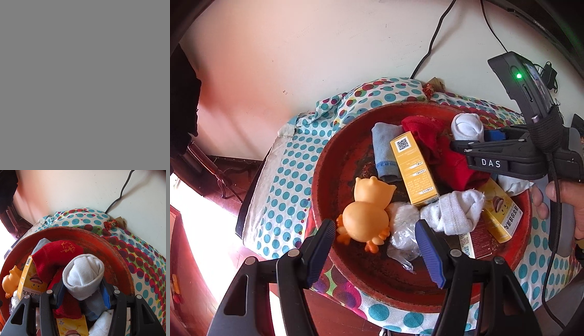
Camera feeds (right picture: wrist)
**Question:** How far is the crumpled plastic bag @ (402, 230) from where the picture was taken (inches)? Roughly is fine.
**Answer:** Estimated at 6 inches.

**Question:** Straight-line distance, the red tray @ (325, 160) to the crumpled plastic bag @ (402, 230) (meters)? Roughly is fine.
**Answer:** roughly 0.13 meters

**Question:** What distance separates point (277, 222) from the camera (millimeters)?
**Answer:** 350 millimeters, roughly.

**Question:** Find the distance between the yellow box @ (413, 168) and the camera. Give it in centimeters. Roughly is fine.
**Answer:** Approximately 17 centimeters.

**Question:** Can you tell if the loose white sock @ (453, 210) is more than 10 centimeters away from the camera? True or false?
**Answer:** true

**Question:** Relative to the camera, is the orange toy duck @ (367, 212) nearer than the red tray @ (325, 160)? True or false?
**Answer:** true

